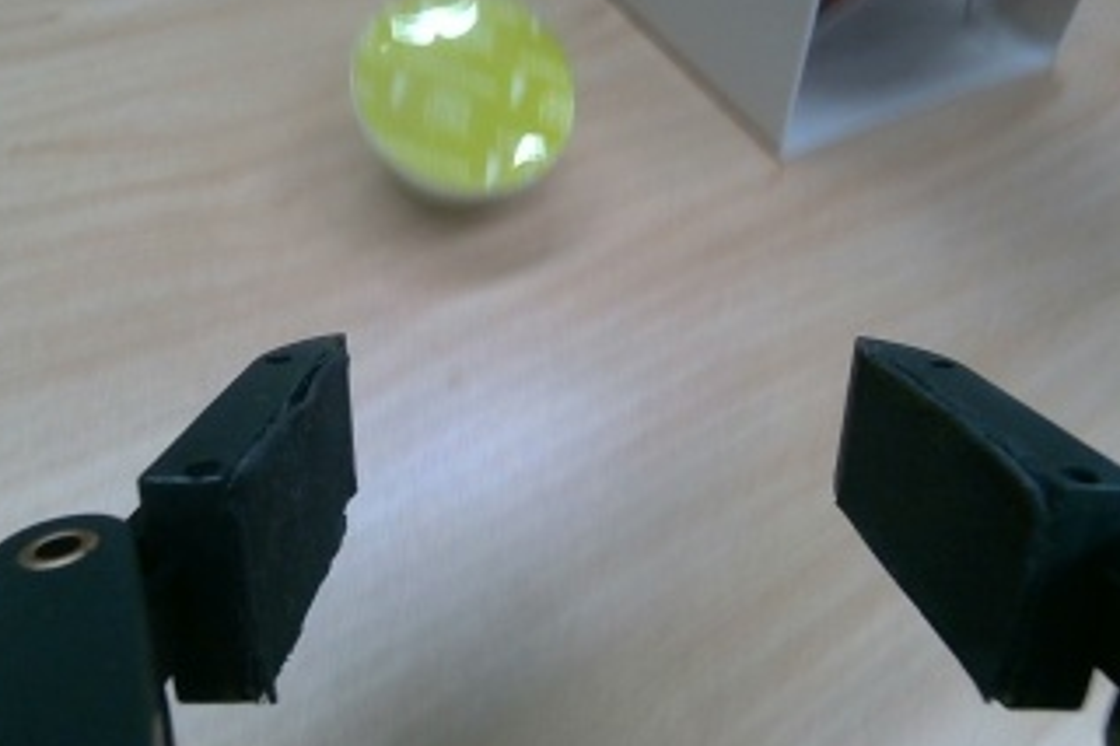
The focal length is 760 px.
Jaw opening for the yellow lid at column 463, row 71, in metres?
0.057 metres
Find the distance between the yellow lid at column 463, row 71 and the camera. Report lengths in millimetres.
180 millimetres
